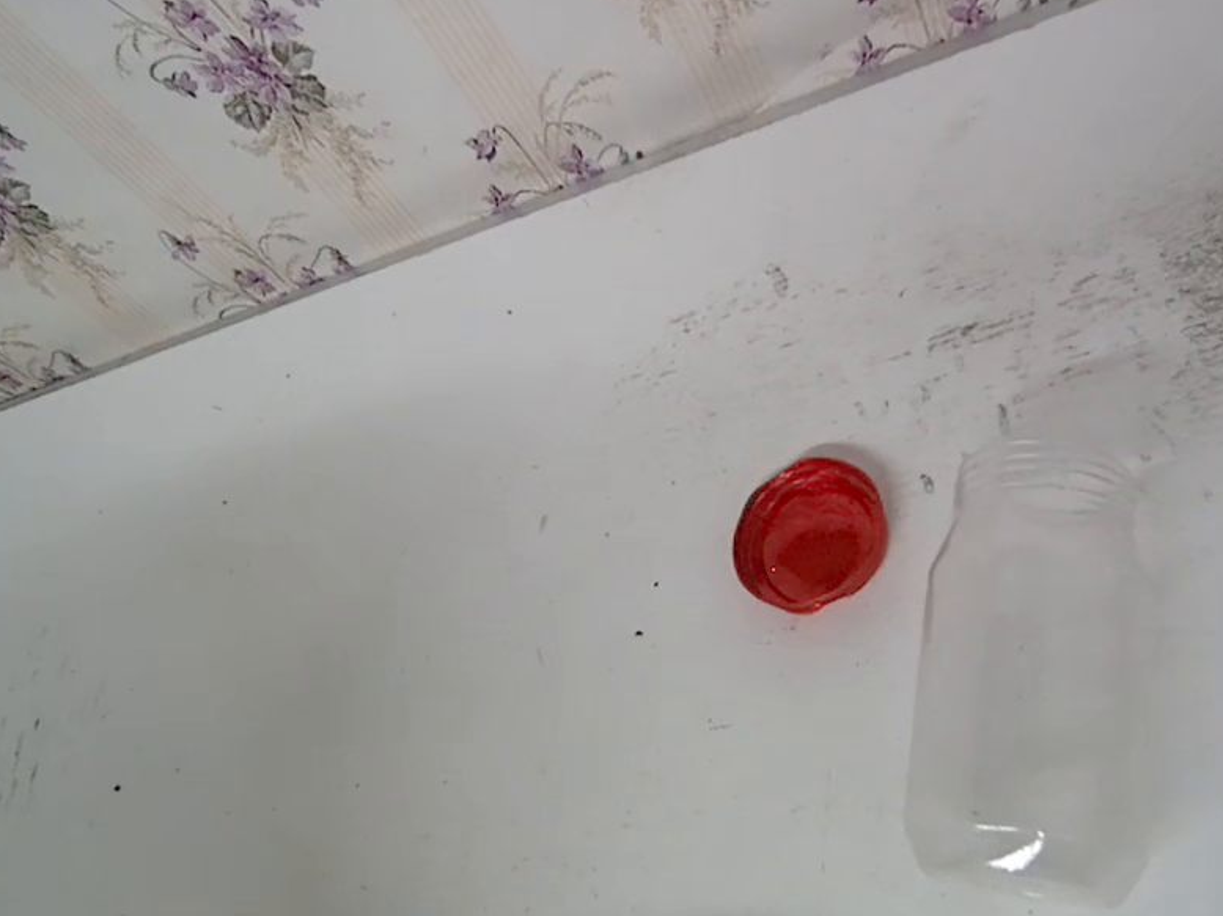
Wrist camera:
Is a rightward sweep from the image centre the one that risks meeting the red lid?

Yes

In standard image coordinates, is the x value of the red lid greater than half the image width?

Yes

